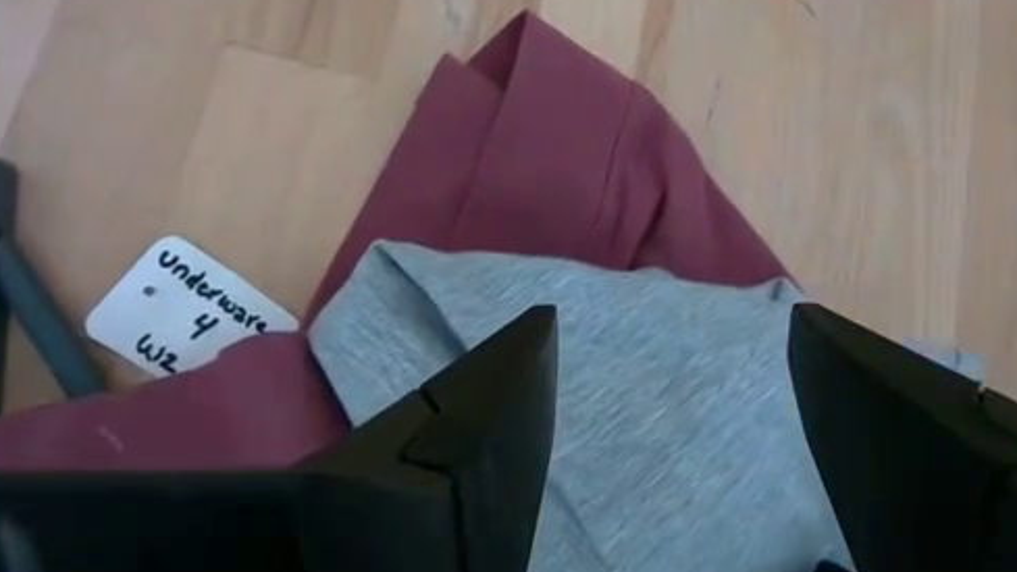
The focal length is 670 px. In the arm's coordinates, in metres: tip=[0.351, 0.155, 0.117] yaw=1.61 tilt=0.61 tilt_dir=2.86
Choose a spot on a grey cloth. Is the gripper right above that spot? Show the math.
Grey cloth: pixel (624, 390)
Spot straight below the gripper: (592, 342)
Error right in the picture ≈ 0.008 m
Error up in the picture ≈ -0.011 m
Picture right, in the arm's axes = (cos(yaw), sin(yaw)) = (cos(1.61), sin(1.61)) = (-0.039, 0.999)
Picture up, in the arm's axes = (-sin(yaw), cos(yaw)) = (-0.999, -0.039)
Move = error right × picture right + error up × picture up = 0.008 × (-0.039, 0.999) + (-0.011) × (-0.999, -0.039) = (0.011, 0.008) m
New position = tip + move = (0.351, 0.155) + (0.011, 0.008) = (0.362, 0.163) m
Distance to move = √(0.011² + 0.008²) = 0.014 m
Lined up (within 0.02 m)? 0.014 < 0.02, so yes
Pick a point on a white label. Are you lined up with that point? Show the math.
White label: pixel (186, 304)
Spot straight below the gripper: (592, 342)
Error right in the picture ≈ -0.113 m
Error up in the picture ≈ 0.011 m
Picture right, in the arm's axes = (cos(yaw), sin(yaw)) = (cos(1.61), sin(1.61)) = (-0.039, 0.999)
Picture up, in the arm's axes = (-sin(yaw), cos(yaw)) = (-0.999, -0.039)
Move = error right × picture right + error up × picture up = -0.113 × (-0.039, 0.999) + 0.011 × (-0.999, -0.039) = (-0.007, -0.113) m
New position = tip + move = (0.351, 0.155) + (-0.007, -0.113) = (0.344, 0.042) m
Distance to move = √((-0.007)² + (-0.113)²) = 0.113 m
Lined up (within 0.02 m)? 0.113 ≥ 0.02, so no
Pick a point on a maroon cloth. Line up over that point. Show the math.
Maroon cloth: pixel (539, 150)
Spot straight below the gripper: (592, 342)
Error right in the picture ≈ -0.011 m
Error up in the picture ≈ 0.061 m
Picture right, in the arm's axes = (cos(yaw), sin(yaw)) = (cos(1.61), sin(1.61)) = (-0.039, 0.999)
Picture up, in the arm's axes = (-sin(yaw), cos(yaw)) = (-0.999, -0.039)
Move = error right × picture right + error up × picture up = -0.011 × (-0.039, 0.999) + 0.061 × (-0.999, -0.039) = (-0.061, -0.013) m
New position = tip + move = (0.351, 0.155) + (-0.061, -0.013) = (0.290, 0.142) m
Distance to move = √((-0.061)² + (-0.013)²) = 0.062 m
Lined up already (within 0.02 m)? 0.062 ≥ 0.02, so no
